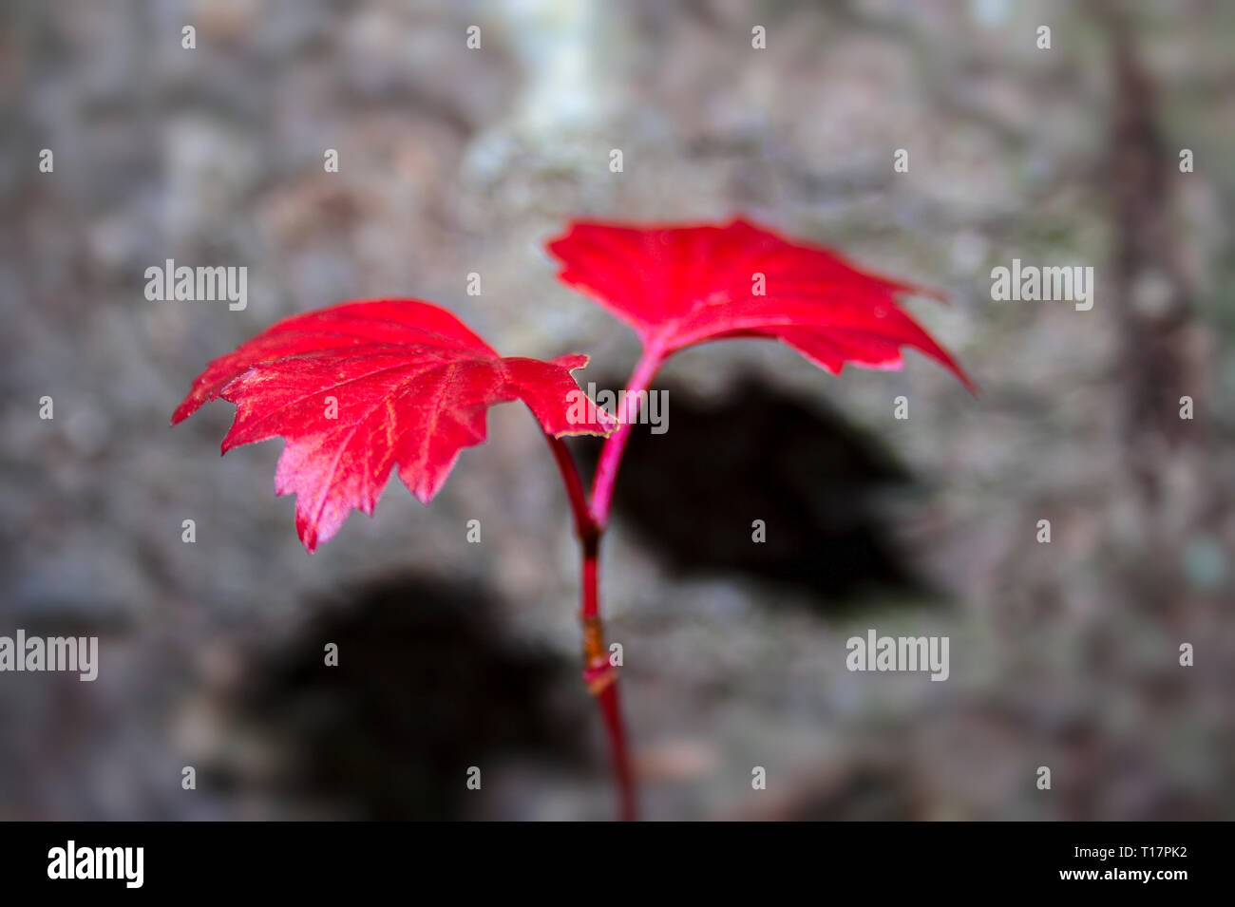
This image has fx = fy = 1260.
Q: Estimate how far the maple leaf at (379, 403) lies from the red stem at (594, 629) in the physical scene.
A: ~40 millimeters.
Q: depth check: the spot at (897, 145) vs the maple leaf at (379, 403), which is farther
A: The spot at (897, 145).
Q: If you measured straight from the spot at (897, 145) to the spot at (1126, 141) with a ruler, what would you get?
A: ~42 millimeters.
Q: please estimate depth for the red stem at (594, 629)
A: ~156 millimeters.
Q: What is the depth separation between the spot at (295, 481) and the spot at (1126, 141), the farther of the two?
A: ~101 millimeters.
